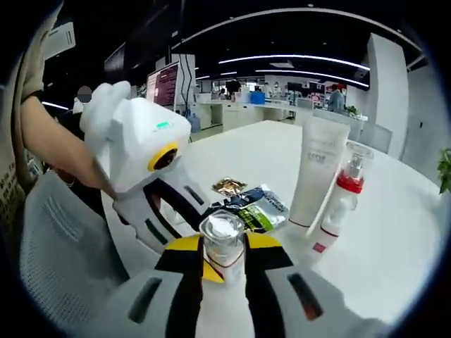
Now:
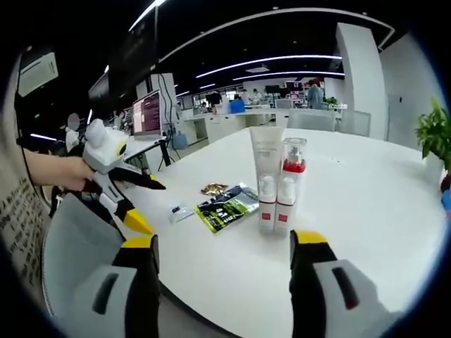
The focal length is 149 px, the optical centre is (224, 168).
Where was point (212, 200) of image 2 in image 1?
[226, 201]
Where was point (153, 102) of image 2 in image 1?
[170, 75]
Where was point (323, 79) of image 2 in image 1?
[346, 86]
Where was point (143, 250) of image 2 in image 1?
on the gripper
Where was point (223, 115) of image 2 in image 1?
[241, 104]
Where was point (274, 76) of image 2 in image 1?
[298, 74]
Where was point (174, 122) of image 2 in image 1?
[190, 103]
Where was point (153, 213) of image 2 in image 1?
hidden
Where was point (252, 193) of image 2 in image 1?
[276, 200]
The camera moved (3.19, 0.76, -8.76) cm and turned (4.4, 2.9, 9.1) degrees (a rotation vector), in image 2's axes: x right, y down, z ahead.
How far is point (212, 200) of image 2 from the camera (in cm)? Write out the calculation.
In image 1: (226, 201)
Lens distortion: small
With the camera's turn undone = (226, 201) rotated by (-4.4, -2.9, -9.1) degrees = (225, 213)
Shift in x = 225 - 212 = 13 px
Pixels from centre = 225 - 224 = 1 px
Depth = (focal length · move right - pixels from centre · move ahead) / shift = (149 · 3.19 - 1 · (-8.76)) / 13 = (475.31 - (-8.76)) / 13 = 484.07 / 13 = 37.2 cm
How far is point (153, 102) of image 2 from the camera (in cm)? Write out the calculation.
In image 1: (170, 75)
Lens distortion: too large to triangulate
Estimated depth ≈ 61.6 cm
